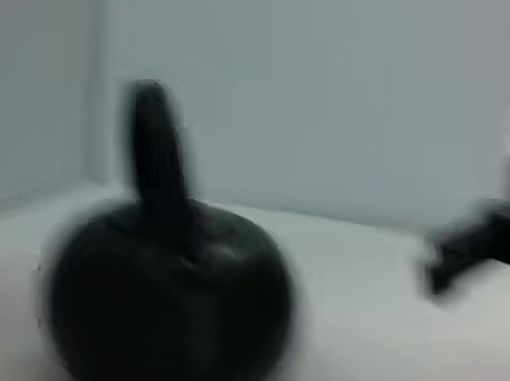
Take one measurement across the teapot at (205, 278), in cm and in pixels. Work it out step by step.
True size: about 11.2 cm
Edges: (85, 221), (291, 320)
Size in the image = sqrt((291 - 85)^2 + (320 - 221)^2) = 229 px
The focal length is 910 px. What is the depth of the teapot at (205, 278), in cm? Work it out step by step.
Depth = focal length * true size / size in the image = 910 * 11.2 / 229 = 44.5 cm
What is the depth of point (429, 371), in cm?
51.7
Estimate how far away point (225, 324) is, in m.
0.42
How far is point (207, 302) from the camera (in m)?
0.41
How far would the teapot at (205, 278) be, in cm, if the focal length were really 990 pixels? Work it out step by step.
Depth = focal length * true size / size in the image = 990 * 11.2 / 229 = 48.4 cm
